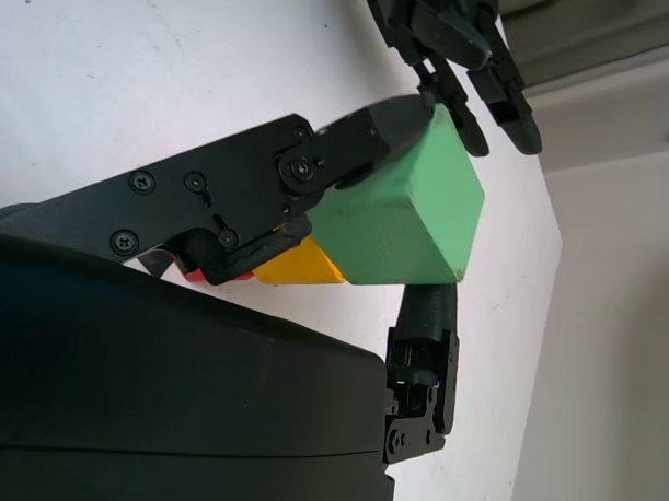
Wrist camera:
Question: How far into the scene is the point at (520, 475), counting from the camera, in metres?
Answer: roughly 0.63m

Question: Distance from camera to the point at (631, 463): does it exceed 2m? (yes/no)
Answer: no

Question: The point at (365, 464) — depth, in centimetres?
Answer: roughly 9cm

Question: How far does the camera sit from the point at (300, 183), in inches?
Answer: roughly 4in

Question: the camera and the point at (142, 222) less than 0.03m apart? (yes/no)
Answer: no

